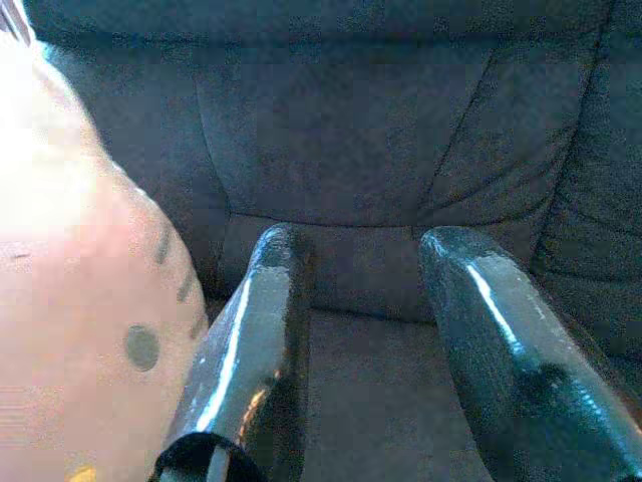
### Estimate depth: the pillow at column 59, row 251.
In this image, the depth of the pillow at column 59, row 251 is roughly 270 mm.

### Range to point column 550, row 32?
Point column 550, row 32 has a depth from the camera of 349 mm.

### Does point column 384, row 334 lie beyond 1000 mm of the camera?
No

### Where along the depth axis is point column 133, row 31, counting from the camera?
The z-distance from the camera to point column 133, row 31 is 437 mm.

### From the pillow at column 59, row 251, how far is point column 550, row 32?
The distance from the pillow at column 59, row 251 to point column 550, row 32 is 430 mm.

